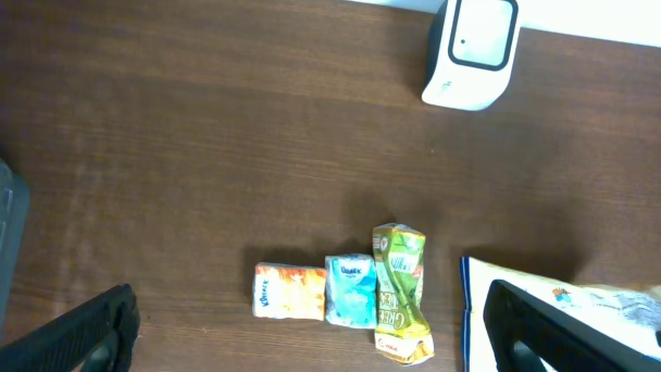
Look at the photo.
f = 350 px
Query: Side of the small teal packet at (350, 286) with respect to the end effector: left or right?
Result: right
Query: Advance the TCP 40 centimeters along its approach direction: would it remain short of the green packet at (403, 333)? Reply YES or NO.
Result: NO
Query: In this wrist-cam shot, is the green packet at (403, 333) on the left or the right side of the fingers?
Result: right
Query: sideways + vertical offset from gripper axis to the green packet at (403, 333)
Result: 8.8 centimeters to the right, 22.0 centimeters down
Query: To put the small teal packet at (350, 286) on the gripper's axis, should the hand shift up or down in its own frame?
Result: down
